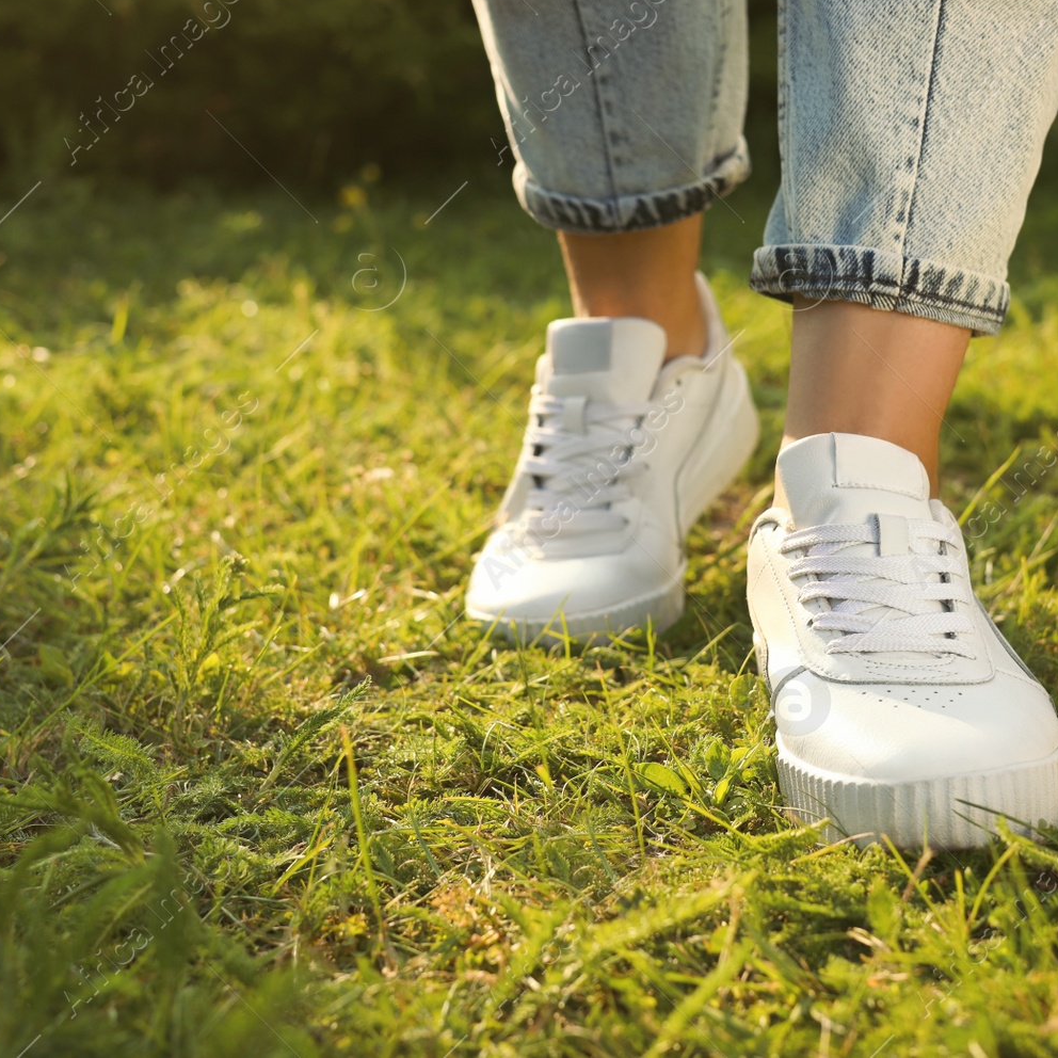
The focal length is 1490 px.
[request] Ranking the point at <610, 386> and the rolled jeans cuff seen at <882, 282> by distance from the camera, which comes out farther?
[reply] My answer is the point at <610, 386>.
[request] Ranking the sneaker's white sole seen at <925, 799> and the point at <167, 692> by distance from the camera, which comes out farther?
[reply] My answer is the point at <167, 692>.
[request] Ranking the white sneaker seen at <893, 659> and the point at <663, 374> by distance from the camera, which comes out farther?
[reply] My answer is the point at <663, 374>.
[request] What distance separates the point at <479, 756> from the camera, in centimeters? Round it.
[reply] It's about 64 cm away.
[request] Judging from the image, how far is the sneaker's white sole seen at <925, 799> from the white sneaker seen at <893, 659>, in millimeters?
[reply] Roughly 60 mm in a straight line.
